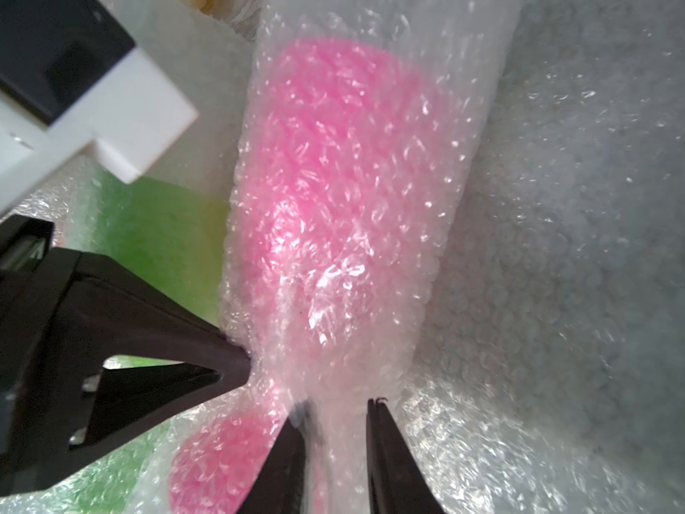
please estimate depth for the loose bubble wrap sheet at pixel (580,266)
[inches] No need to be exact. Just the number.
5
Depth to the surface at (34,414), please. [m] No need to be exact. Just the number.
0.08
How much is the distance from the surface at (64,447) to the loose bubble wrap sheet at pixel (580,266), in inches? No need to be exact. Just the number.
8
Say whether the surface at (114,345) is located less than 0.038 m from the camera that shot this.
nope
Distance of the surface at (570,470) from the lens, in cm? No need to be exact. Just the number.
13
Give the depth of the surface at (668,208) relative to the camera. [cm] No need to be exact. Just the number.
13
